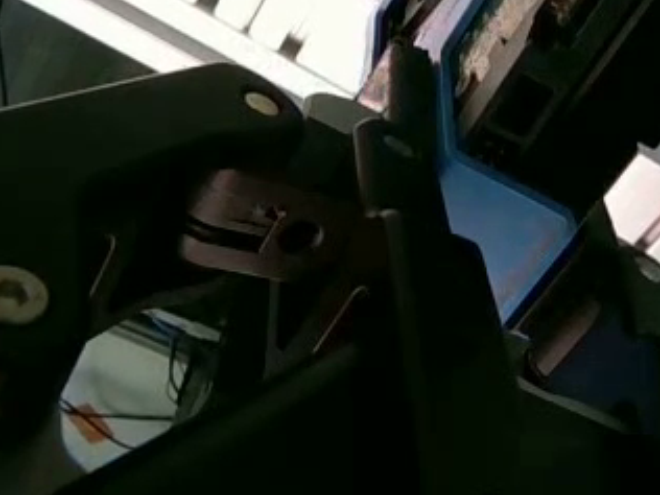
Compute the norm of the vector from the surface at 274,143 to the surface at 147,15. I need it in meters. Answer: The distance is about 0.281 m.
Between the surface at 49,53 and the surface at 416,224, how far is it, in meters? Answer: They're about 1.279 m apart.
What is the depth value of the surface at 49,53, in meters? Answer: 1.267 m, roughly.
